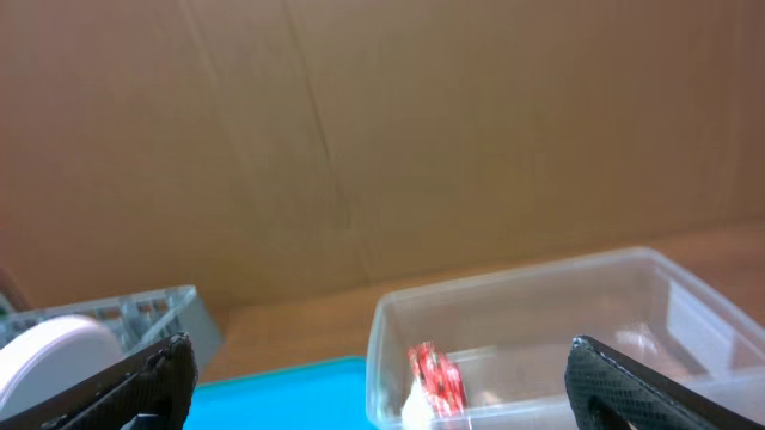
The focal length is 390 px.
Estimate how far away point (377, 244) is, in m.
0.677
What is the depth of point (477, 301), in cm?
45.5
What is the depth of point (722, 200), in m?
0.597
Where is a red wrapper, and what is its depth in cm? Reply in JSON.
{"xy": [436, 372], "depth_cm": 42.0}
